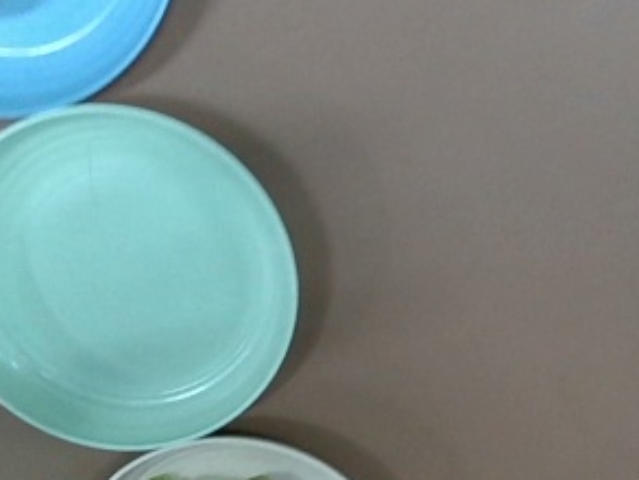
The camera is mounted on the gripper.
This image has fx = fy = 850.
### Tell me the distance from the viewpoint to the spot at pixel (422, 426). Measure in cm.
49.5 cm

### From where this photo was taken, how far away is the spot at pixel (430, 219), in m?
0.456 m

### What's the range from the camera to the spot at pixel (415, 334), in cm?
47.8 cm

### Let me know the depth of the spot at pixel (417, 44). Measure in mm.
428 mm

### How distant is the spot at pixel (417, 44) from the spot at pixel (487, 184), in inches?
3.3 in

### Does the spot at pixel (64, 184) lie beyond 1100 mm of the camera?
no

